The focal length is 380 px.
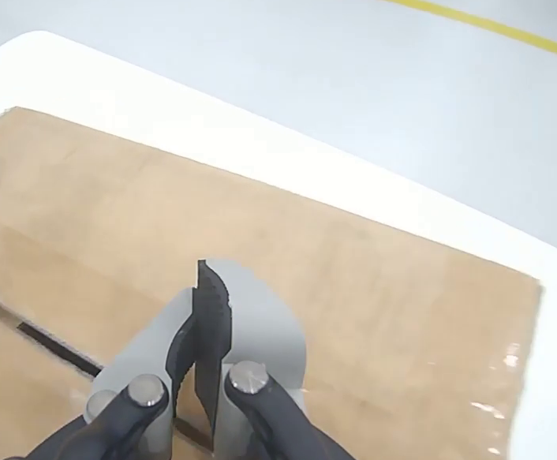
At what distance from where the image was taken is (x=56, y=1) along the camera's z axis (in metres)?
2.003

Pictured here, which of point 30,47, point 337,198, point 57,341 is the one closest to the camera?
point 57,341

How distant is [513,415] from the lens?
0.441 feet

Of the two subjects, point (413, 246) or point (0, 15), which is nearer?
point (413, 246)

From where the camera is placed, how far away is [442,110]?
5.028ft

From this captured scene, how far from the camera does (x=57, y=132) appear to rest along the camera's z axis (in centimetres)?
21.9

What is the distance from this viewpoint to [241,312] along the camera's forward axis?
0.091 m

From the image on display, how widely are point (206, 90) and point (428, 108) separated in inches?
32.71

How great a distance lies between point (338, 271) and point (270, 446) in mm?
104

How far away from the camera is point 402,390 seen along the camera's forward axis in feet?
0.449

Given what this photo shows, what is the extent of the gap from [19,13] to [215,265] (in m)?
2.572

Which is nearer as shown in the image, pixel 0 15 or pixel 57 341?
pixel 57 341

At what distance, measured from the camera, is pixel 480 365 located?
145 millimetres

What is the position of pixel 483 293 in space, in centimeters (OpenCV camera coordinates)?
(8.1, 2.6, 16.3)

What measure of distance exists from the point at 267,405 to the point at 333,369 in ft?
0.231

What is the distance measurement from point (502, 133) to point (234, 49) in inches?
42.89

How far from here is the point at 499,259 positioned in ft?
1.218

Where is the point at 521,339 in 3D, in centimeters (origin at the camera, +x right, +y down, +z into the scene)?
(9.1, 4.1, 15.2)

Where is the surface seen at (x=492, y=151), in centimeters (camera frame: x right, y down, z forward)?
(69.7, -25.2, 141.5)

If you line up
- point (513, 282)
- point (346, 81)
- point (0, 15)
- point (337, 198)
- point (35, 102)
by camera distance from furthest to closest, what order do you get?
1. point (0, 15)
2. point (346, 81)
3. point (35, 102)
4. point (337, 198)
5. point (513, 282)

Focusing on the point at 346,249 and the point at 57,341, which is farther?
the point at 346,249

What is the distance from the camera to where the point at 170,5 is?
1966mm

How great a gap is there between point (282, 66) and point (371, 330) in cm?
166.4
